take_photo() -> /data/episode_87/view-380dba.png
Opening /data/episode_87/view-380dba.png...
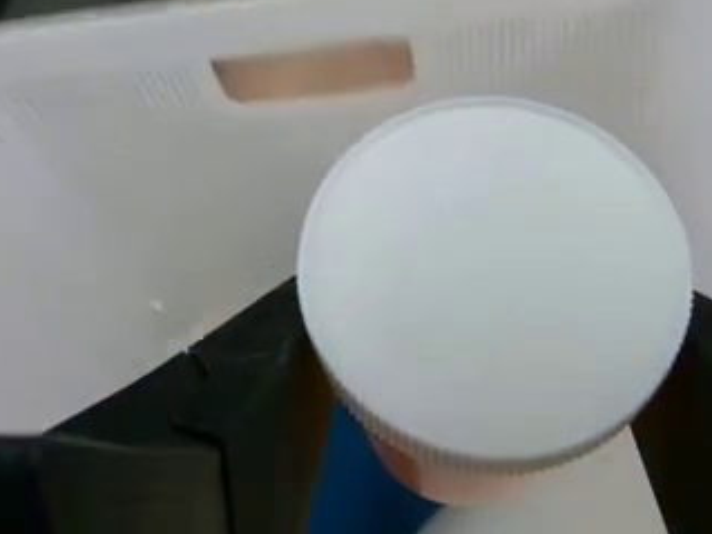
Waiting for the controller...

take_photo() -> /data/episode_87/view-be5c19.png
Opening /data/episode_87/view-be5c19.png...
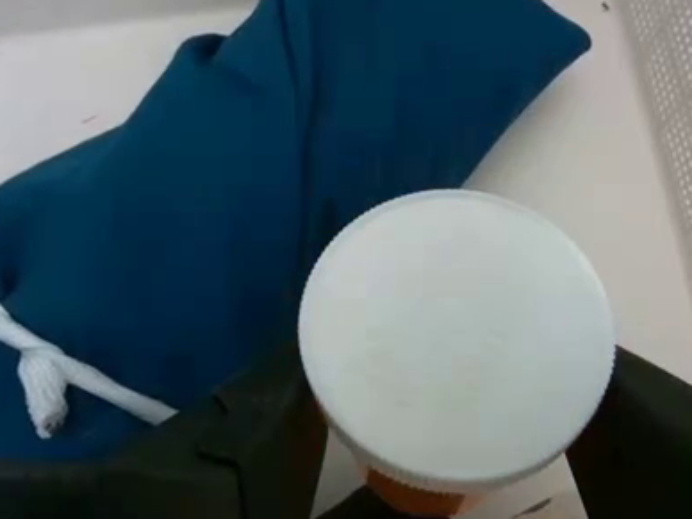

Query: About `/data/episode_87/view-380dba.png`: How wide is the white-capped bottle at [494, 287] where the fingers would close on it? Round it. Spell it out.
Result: Four centimetres
